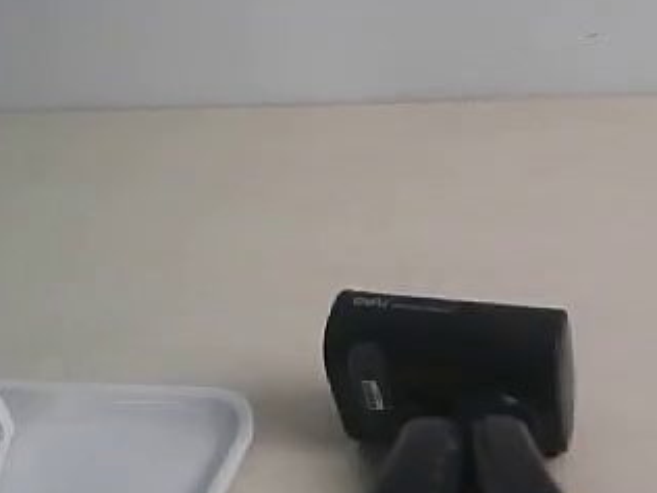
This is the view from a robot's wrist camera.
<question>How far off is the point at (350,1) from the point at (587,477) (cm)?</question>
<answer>distance from the point at (587,477) to the point at (350,1) is roughly 40.3 cm</answer>
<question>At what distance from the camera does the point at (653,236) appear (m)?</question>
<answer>Relative to the camera, the point at (653,236) sits at a depth of 0.519 m.</answer>
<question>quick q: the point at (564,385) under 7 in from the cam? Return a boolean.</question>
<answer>False</answer>
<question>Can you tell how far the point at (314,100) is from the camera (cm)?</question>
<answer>In this image, the depth of the point at (314,100) is roughly 75.4 cm.</answer>
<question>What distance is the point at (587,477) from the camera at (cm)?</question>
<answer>Looking through the camera, the point at (587,477) is about 39.6 cm away.</answer>
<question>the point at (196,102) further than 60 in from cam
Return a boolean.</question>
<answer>False</answer>
